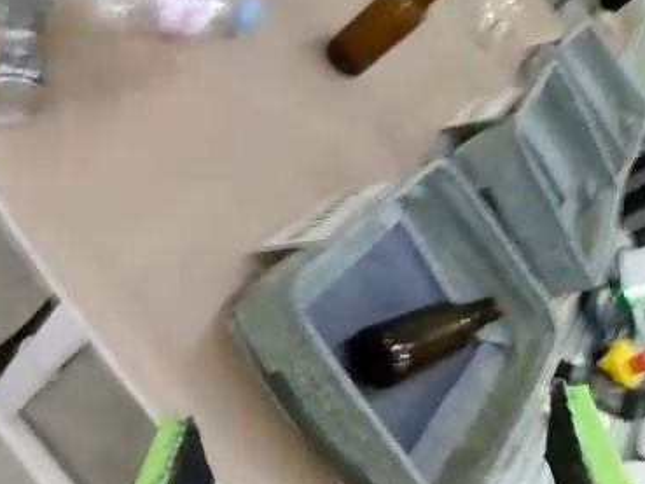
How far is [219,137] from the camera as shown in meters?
0.544

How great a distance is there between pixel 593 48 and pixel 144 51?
36.75 inches

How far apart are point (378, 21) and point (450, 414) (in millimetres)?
398

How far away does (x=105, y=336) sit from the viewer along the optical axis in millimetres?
412

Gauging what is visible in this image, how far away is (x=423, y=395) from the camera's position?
0.563 meters

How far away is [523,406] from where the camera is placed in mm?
533

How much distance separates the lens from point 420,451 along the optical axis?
1.709 ft

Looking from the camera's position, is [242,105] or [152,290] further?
[242,105]

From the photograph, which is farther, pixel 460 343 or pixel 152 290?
pixel 460 343

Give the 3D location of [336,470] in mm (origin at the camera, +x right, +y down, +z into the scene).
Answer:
(10, 174, 462)

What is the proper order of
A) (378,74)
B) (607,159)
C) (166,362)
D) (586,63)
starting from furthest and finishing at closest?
(586,63), (607,159), (378,74), (166,362)

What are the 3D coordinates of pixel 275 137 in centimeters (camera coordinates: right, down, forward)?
(-4.4, -9.8, 58.6)

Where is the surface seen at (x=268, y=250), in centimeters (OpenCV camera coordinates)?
(-4.4, 0.7, 51.2)

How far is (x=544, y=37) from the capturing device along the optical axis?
1.135 metres

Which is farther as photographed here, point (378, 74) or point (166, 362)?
point (378, 74)

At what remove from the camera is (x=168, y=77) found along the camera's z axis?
53.6 cm

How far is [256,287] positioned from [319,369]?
0.079 m

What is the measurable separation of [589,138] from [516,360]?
0.413 metres

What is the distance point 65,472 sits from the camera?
3.626ft

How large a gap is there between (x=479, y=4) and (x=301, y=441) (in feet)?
2.705

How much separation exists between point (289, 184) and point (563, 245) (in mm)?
306

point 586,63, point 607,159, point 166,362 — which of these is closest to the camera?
point 166,362

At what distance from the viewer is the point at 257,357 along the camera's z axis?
45.0 cm
